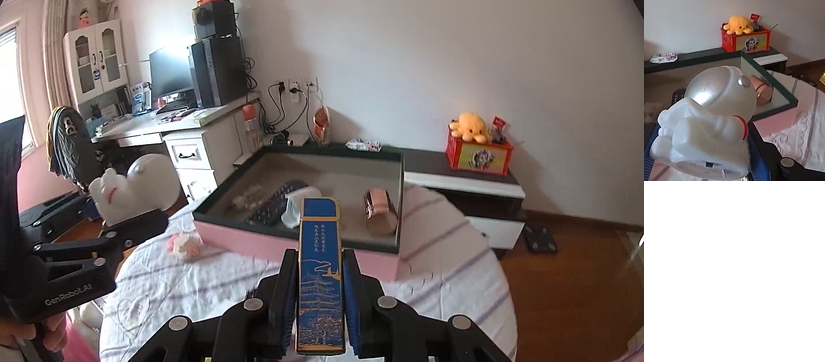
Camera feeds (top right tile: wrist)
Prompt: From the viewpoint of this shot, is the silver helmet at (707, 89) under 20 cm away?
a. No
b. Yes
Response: b. Yes

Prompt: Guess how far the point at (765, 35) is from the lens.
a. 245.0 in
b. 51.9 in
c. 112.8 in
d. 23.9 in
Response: b. 51.9 in

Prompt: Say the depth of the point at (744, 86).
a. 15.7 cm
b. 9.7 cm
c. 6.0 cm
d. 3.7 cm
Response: b. 9.7 cm

